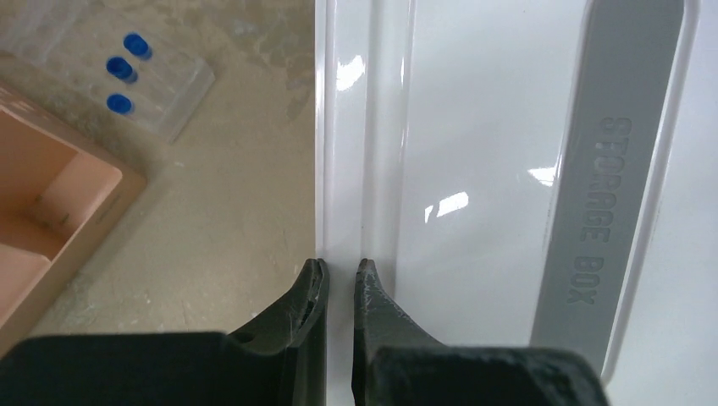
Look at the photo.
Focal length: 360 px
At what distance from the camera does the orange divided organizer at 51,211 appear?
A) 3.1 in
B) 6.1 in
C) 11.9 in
C) 11.9 in
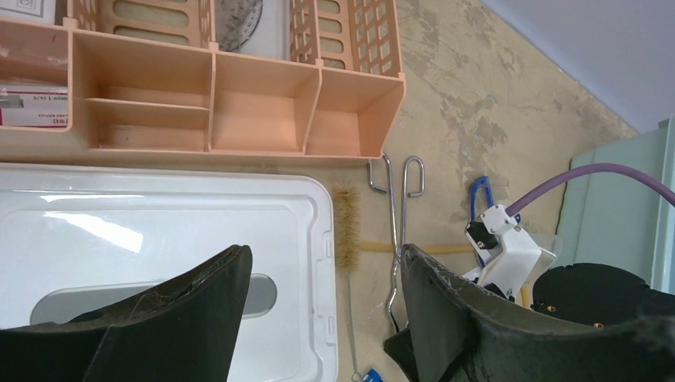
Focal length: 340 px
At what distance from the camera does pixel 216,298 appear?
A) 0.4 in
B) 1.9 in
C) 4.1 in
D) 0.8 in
C) 4.1 in
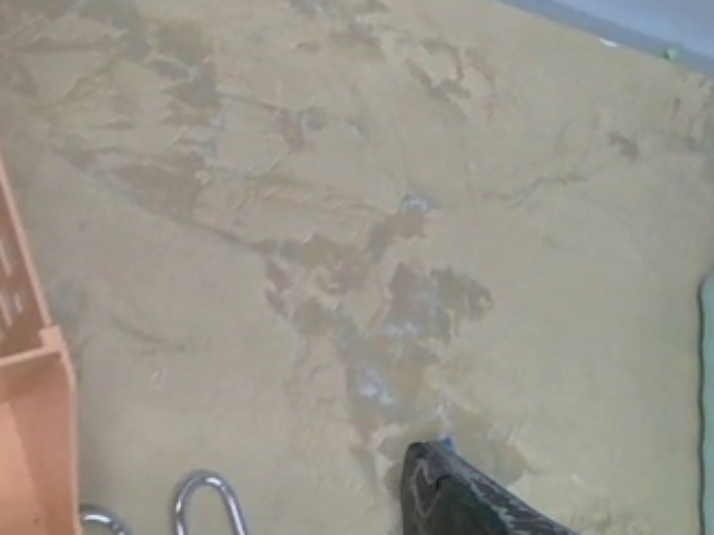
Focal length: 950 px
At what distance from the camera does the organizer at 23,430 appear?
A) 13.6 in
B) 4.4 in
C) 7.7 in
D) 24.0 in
A) 13.6 in
